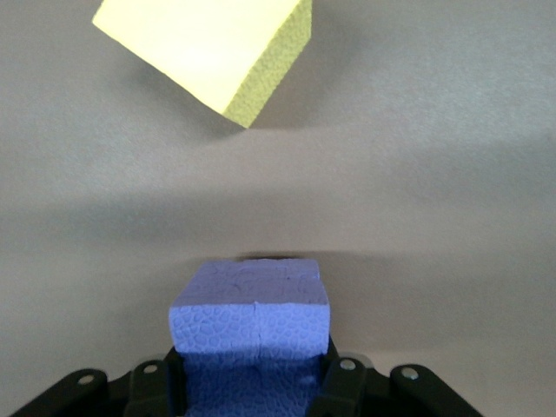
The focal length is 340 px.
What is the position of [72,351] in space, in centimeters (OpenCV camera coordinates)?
(-13.4, 9.2, 21.6)

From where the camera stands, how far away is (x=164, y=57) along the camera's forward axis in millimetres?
130

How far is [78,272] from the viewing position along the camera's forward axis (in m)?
0.210

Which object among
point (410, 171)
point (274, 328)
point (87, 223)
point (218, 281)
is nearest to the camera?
point (274, 328)

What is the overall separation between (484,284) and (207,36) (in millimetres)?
190

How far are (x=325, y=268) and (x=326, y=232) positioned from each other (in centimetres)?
2.2

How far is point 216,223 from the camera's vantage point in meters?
0.199

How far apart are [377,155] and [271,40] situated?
0.292 feet

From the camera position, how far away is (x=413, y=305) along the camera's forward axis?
0.639 ft

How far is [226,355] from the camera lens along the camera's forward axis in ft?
0.396

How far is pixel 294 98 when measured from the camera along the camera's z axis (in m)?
0.186

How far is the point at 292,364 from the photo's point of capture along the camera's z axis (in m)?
0.120

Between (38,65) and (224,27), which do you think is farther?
(38,65)

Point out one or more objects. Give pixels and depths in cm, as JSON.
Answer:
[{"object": "purple block", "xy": [250, 317], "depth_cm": 12.0}]

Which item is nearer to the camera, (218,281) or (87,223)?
(218,281)

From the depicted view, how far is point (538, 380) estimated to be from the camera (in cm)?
19.4

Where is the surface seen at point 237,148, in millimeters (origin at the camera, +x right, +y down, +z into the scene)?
(-24, -35, 191)

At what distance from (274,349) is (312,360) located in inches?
0.56
